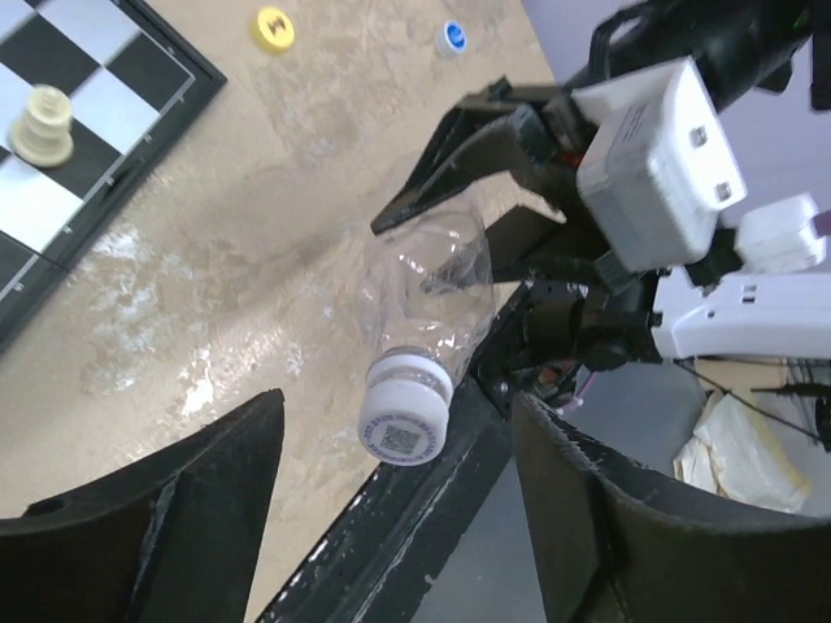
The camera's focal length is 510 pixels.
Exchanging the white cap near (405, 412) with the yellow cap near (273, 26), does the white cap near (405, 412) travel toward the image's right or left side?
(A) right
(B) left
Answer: B
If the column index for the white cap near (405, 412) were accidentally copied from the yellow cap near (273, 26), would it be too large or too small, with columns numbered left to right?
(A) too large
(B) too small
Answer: B
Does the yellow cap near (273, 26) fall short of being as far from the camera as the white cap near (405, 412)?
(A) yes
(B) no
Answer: B
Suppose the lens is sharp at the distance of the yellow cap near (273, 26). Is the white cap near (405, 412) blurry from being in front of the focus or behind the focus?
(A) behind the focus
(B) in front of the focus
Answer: B
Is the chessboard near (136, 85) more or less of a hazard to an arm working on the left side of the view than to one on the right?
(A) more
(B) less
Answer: A
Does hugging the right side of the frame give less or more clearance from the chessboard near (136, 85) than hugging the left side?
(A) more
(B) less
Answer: A
